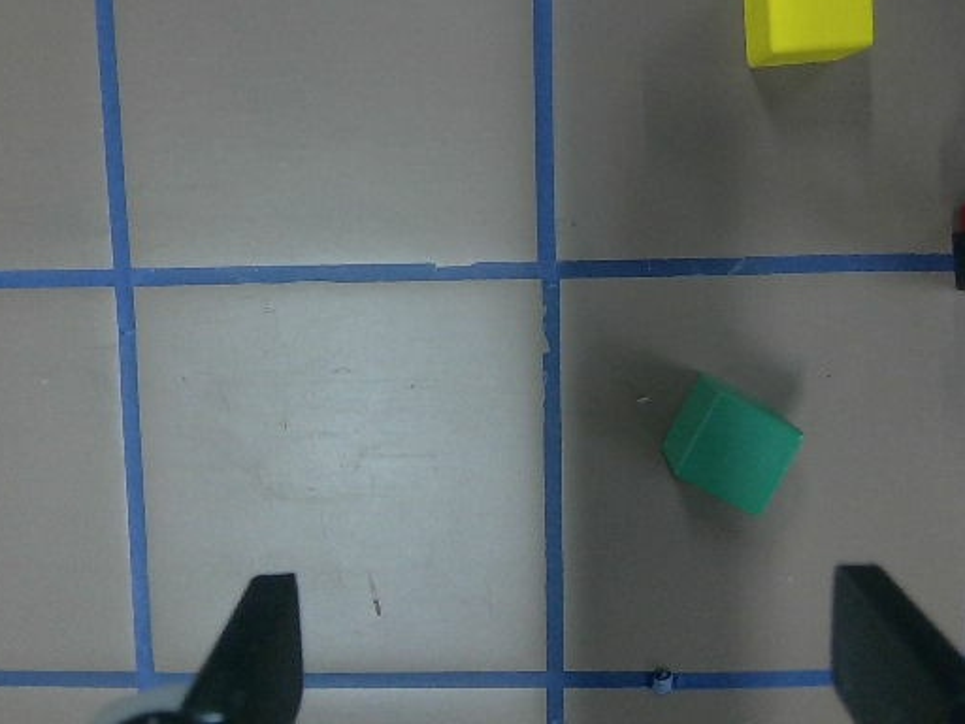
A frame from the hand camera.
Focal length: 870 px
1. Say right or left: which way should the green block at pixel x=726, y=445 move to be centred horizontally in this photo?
left
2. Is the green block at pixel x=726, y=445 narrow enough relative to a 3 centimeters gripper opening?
no
